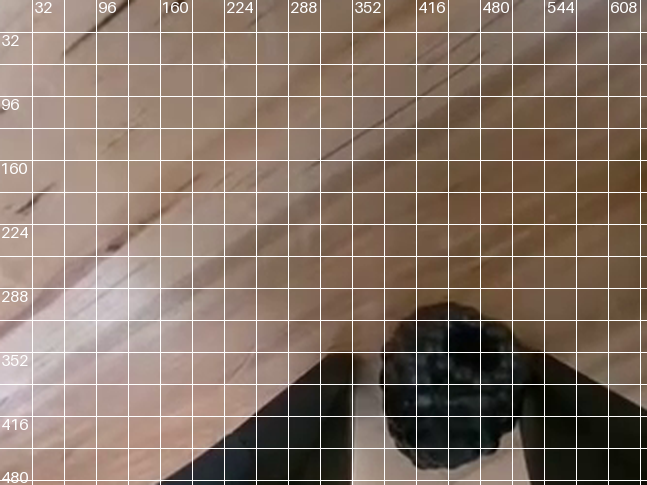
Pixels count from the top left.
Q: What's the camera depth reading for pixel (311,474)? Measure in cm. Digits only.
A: 6.9
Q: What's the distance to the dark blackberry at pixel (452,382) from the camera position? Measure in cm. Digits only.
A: 9.4
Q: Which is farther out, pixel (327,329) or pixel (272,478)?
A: pixel (327,329)
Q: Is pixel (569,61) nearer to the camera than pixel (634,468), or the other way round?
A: pixel (634,468)
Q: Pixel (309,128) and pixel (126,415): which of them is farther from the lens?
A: pixel (126,415)
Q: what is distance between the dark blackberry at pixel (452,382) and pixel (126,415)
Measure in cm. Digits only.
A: 6.3
